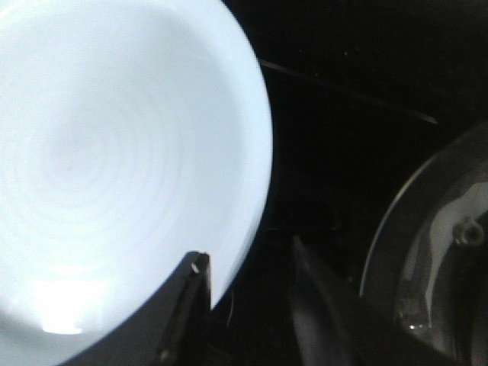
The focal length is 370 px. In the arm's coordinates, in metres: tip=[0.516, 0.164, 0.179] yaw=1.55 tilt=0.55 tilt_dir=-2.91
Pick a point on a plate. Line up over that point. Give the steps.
Plate: at (115, 168)
Spot straight below the gripper: (266, 266)
Offset right in the picture ≈ -0.067 m
Offset up in the picture ≈ 0.045 m
Picture right, in the arm's axes = (cos(yaw), sin(yaw)) = (cos(1.55), sin(1.55)) = (0.021, 1.000)
Picture up, in the arm's axes = (-sin(yaw), cos(yaw)) = (-1.000, 0.021)
Move = offset right * picture right + offset up * picture up = -0.067 * (0.021, 1.000) + 0.045 * (-1.000, 0.021) = (-0.046, -0.066) m
Goal = tip + move = (0.516, 0.164) + (-0.046, -0.066) = (0.470, 0.098) m
Distance to move = sqrt((-0.046)^2 + (-0.066)^2) = 0.080 m
Lined up already (within 0.02 m)? 0.080 >= 0.02, so no
